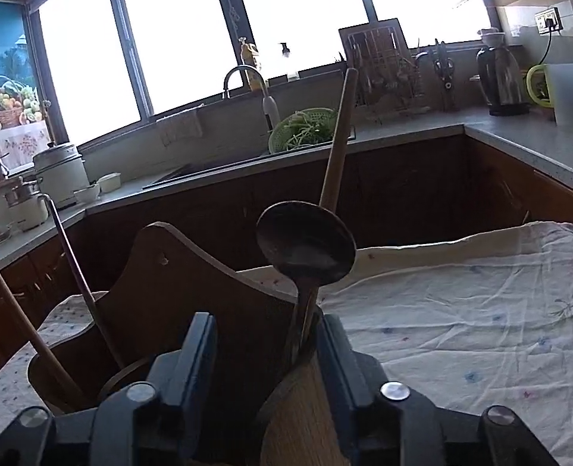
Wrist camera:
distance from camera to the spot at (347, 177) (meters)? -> 1.12 m.
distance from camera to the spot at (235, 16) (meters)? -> 1.64 m.
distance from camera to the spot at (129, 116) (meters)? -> 1.94 m.
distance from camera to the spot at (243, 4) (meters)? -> 1.61 m.
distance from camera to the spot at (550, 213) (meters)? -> 0.54 m.
